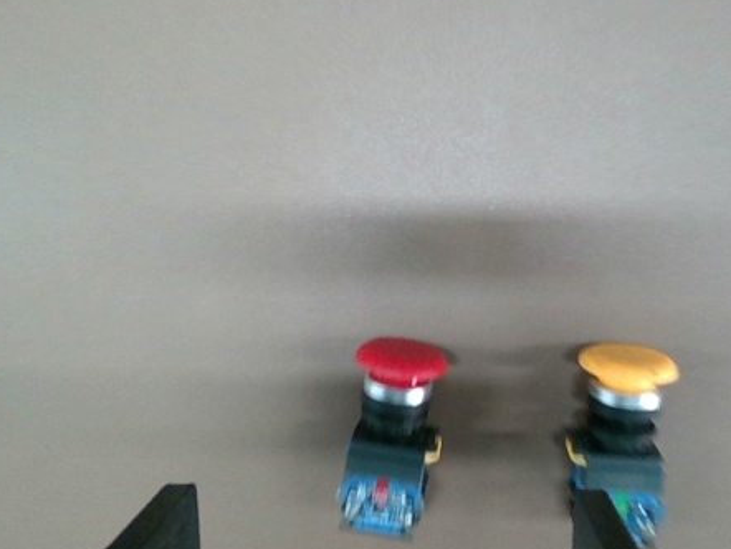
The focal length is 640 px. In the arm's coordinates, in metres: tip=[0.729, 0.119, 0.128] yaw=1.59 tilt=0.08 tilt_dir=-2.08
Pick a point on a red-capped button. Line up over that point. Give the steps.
Red-capped button: at (399, 427)
Spot straight below the gripper: (421, 400)
Error right in the image ≈ -0.009 m
Error up in the image ≈ -0.012 m
Image right, in the arm's axes = (cos(yaw), sin(yaw)) = (cos(1.59), sin(1.59)) = (-0.019, 1.000)
Image up, in the arm's axes = (-sin(yaw), cos(yaw)) = (-1.000, -0.019)
Move = error right * image right + error up * image up = -0.009 * (-0.019, 1.000) + (-0.012) * (-1.000, -0.019) = (0.012, -0.009) m
Target = tip + move = (0.729, 0.119) + (0.012, -0.009) = (0.741, 0.110) m
Length of the move = sqrt(0.012^2 + (-0.009)^2) = 0.015 m
Lined up before moving (within 0.02 m)? 0.015 < 0.02, so yes
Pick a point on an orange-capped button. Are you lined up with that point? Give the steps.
Orange-capped button: at (624, 417)
Spot straight below the gripper: (421, 400)
Error right in the image ≈ 0.083 m
Error up in the image ≈ -0.007 m
Image right, in the arm's axes = (cos(yaw), sin(yaw)) = (cos(1.59), sin(1.59)) = (-0.019, 1.000)
Image up, in the arm's axes = (-sin(yaw), cos(yaw)) = (-1.000, -0.019)
Move = error right * image right + error up * image up = 0.083 * (-0.019, 1.000) + (-0.007) * (-1.000, -0.019) = (0.005, 0.083) m
Target = tip + move = (0.729, 0.119) + (0.005, 0.083) = (0.734, 0.202) m
Length of the move = sqrt(0.005^2 + 0.083^2) = 0.083 m
Lined up (within 0.02 m)? 0.083 >= 0.02, so no
